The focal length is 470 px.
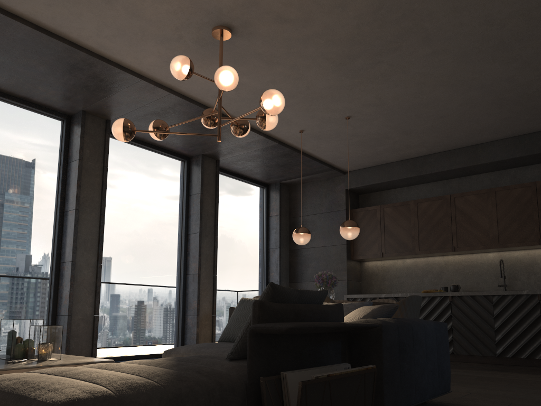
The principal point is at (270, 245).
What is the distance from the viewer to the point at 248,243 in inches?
319

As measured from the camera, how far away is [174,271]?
22.2ft

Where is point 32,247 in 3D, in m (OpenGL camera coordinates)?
(-2.67, -0.02, -5.23)

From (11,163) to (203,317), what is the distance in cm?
317

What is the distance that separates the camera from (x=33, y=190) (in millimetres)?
5293

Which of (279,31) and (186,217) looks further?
(186,217)

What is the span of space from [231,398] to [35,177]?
14.4 feet

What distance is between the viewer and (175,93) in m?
5.15

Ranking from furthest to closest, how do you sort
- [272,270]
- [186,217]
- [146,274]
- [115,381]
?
[272,270], [186,217], [146,274], [115,381]

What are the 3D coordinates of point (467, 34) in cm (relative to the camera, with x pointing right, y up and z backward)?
(172, 185, -407)

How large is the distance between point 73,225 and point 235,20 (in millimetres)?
2930

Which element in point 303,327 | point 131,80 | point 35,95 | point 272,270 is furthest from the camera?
point 272,270

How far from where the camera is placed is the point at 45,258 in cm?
533

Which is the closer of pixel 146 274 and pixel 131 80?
pixel 131 80

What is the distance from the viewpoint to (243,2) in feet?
12.1

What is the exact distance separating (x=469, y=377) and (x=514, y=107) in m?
3.18

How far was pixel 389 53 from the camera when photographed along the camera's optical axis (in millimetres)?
4379

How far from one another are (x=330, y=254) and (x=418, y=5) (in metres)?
4.76

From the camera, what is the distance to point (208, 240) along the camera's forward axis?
7001mm

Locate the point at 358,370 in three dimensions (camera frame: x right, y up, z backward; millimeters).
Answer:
(426, -602, -2258)

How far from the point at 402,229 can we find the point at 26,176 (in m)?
5.31

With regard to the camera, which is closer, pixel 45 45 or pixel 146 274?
pixel 45 45

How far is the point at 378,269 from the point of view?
7.94 m
